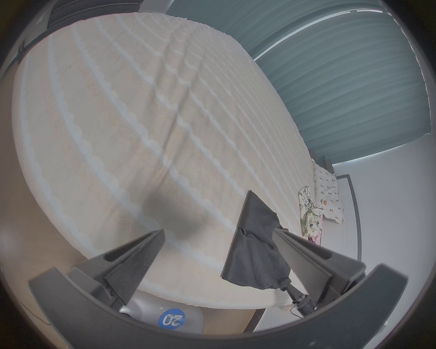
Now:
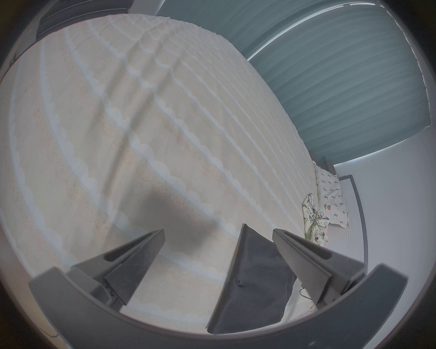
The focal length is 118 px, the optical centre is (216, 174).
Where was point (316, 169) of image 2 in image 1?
[315, 167]
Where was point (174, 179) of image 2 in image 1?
[205, 148]
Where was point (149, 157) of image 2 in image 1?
[190, 132]
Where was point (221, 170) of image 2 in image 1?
[235, 148]
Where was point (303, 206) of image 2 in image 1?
[299, 194]
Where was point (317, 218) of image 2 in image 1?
[312, 207]
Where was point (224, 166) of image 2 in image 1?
[237, 146]
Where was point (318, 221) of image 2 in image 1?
[313, 209]
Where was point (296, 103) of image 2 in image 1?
[298, 103]
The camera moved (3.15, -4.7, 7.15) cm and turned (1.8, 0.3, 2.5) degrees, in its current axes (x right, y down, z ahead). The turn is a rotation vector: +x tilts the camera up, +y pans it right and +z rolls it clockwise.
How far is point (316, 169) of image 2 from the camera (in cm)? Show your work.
Match in image 1: (315, 167)
Lens distortion: too large to triangulate
Depth: about 109.3 cm
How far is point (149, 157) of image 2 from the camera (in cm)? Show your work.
Match in image 1: (190, 132)
Lens distortion: too large to triangulate
Depth: about 13.5 cm
